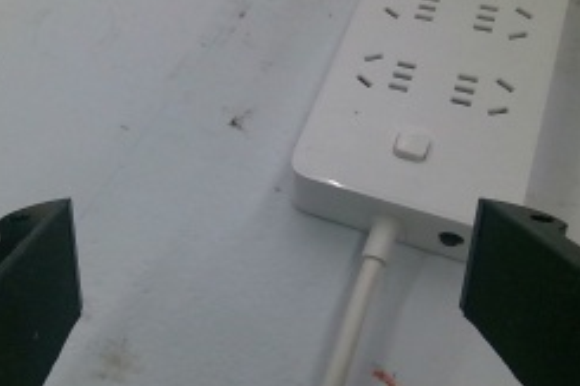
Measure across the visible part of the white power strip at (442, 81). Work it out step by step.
Real size ≈ 8.5 cm
Endpoints: (335, 57), (543, 104)
Size in the image = √((543 − 335)² + (104 − 57)²) = 213 px
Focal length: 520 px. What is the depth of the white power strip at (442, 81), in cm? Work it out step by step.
Distance = focal length × real size / size in the image = 520 × 8.5 / 213 = 20.8 cm
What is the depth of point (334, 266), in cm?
21.2
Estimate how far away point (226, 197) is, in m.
0.235
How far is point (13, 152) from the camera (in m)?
0.267
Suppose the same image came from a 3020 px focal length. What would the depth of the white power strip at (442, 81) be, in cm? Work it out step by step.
Distance = focal length × real size / size in the image = 3020 × 8.5 / 213 = 120.5 cm
